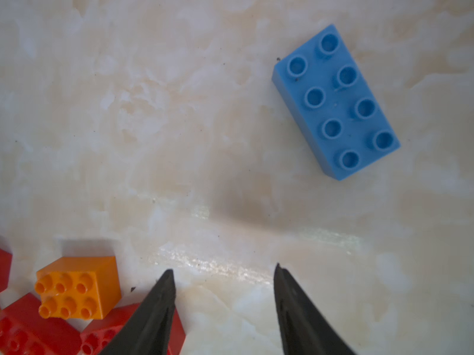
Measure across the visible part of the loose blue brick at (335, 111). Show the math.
Actual span ~ 6.4 cm
Edge pixels: (299, 46), (366, 166)
Span in the image = sqrt((366 - 299)**2 + (166 - 46)**2) = 137 px
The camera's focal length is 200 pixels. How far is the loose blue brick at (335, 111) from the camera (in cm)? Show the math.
Distance from the camera = focal length * actual span / span in the image = 200 * 6.4 / 137 = 9.3 cm
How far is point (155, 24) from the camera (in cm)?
12.8
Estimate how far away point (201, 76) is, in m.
0.126
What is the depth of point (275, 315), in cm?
13.4
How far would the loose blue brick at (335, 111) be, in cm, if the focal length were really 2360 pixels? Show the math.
Distance from the camera = focal length * actual span / span in the image = 2360 * 6.4 / 137 = 110.2 cm
